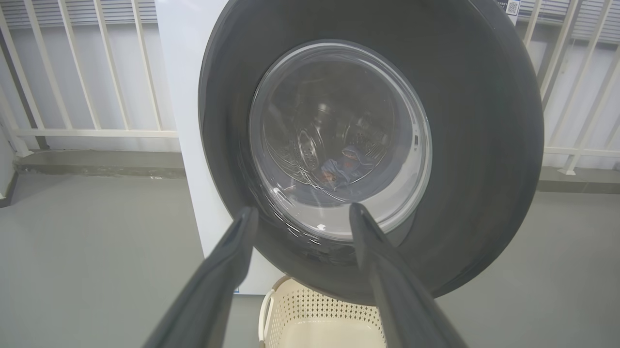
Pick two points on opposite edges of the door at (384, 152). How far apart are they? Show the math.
Real size: about 48.4 cm
Edges: (204, 152), (542, 152)
Apparent size = 542 - 204 = 338 px
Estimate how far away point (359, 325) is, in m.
0.618
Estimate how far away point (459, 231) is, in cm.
28.7
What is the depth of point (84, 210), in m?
1.046
